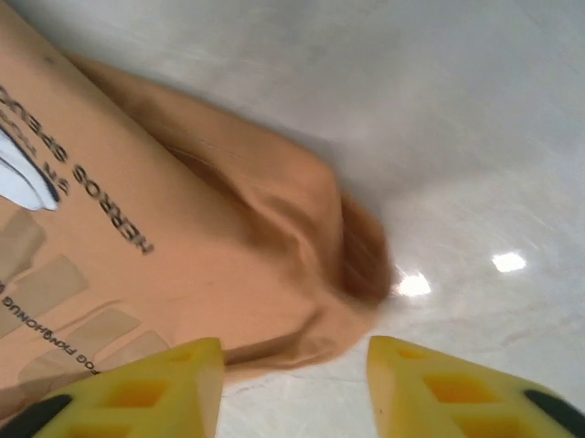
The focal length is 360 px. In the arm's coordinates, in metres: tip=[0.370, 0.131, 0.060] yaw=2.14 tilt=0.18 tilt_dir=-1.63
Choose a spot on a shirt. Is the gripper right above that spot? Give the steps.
Shirt: at (183, 237)
Going straight down, the gripper lands at: (308, 280)
Offset right in the image ≈ -0.046 m
Offset up in the image ≈ 0.015 m
Image right, in the arm's axes = (cos(yaw), sin(yaw)) = (cos(2.14), sin(2.14)) = (-0.539, 0.842)
Image up, in the arm's axes = (-sin(yaw), cos(yaw)) = (-0.842, -0.539)
Move = offset right * image right + offset up * image up = -0.046 * (-0.539, 0.842) + 0.015 * (-0.842, -0.539) = (0.012, -0.047) m
Target = tip + move = (0.370, 0.131) + (0.012, -0.047) = (0.382, 0.084) m
Distance to move = sqrt(0.012^2 + (-0.047)^2) = 0.049 m
Lined up (within 0.02 m)? 0.049 >= 0.02, so no
